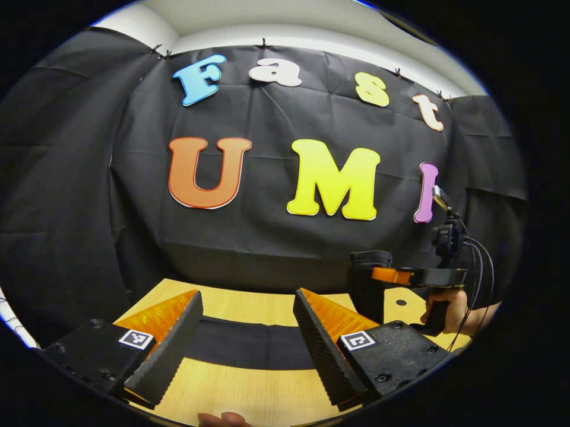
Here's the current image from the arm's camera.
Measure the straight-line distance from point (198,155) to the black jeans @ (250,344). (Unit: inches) 25.5 inches.
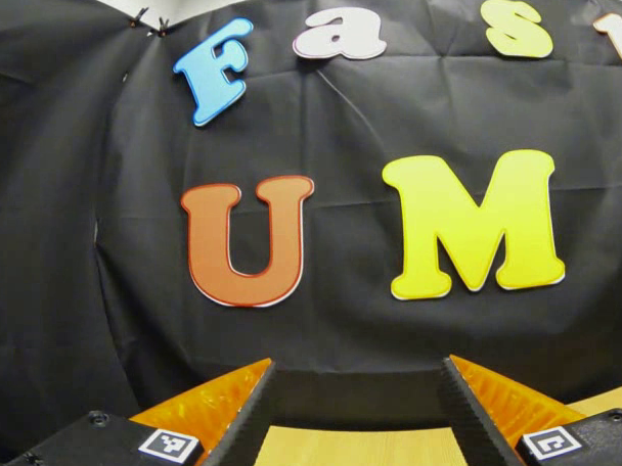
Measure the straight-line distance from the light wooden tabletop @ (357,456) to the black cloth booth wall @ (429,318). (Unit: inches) 12.1 inches.
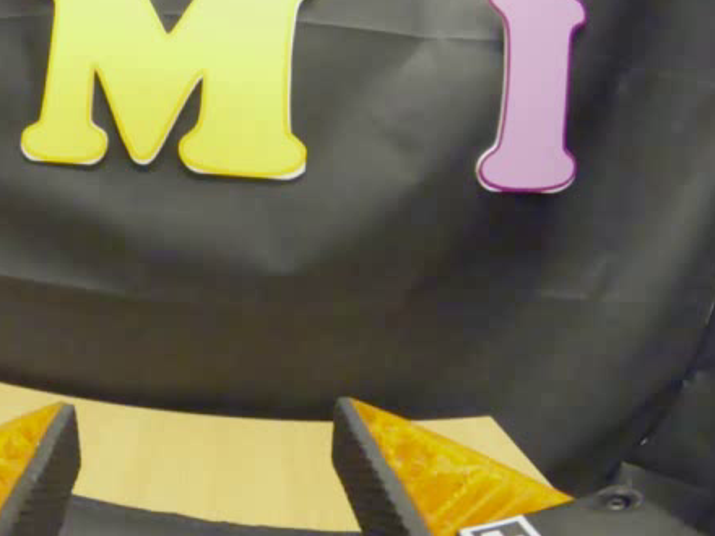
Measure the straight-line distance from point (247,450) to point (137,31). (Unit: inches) 23.4 inches.
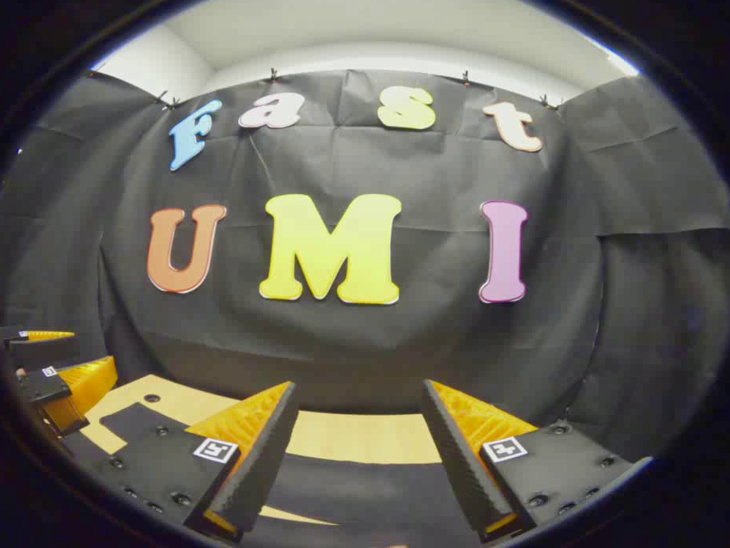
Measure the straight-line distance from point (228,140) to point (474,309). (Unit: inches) 36.9 inches.
